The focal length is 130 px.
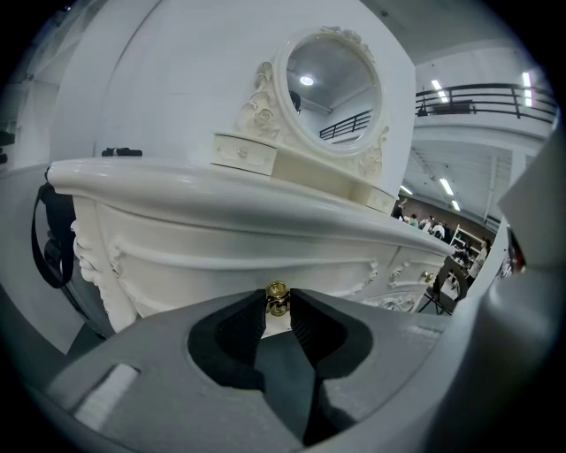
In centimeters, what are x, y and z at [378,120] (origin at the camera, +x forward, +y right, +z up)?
(45.2, 46.4, 48.6)

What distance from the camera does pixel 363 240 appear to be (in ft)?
0.423

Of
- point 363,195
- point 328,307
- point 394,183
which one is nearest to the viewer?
point 328,307

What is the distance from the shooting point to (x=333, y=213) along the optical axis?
93 millimetres

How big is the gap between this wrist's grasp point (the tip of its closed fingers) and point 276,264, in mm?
22

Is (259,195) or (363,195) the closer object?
(259,195)

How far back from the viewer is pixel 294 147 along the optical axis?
1.458ft

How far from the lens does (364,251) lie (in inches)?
5.86

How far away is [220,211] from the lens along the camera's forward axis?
69 mm

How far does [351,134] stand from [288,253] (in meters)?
4.128

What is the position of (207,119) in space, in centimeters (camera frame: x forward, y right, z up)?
(35.3, -25.0, 35.7)

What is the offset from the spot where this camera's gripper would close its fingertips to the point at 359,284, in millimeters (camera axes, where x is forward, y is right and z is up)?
(68, 113, -41)

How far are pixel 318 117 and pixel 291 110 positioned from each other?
4.245 m

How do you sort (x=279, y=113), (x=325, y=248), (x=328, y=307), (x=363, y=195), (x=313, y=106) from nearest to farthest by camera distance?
(x=328, y=307)
(x=325, y=248)
(x=279, y=113)
(x=363, y=195)
(x=313, y=106)

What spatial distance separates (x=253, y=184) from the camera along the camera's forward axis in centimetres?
7.2

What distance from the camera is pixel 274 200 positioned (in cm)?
7.5

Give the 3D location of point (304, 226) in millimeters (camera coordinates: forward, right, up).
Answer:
(89, 16, -2)

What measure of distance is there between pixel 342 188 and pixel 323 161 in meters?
0.158

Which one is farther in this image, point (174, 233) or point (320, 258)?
point (320, 258)

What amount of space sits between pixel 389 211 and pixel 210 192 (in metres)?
0.693

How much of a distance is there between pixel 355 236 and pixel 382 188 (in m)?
0.503

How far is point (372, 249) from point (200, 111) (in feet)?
1.989

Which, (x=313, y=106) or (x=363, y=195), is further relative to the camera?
(x=313, y=106)

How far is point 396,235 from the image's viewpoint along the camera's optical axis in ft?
0.456

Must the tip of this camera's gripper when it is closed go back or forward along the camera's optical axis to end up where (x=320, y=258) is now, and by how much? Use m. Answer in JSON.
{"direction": "forward", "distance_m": 0.022}

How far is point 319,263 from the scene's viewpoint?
0.133 meters

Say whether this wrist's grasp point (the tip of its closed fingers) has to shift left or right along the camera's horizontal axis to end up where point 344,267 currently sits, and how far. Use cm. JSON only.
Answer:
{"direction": "right", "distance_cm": 7.0}
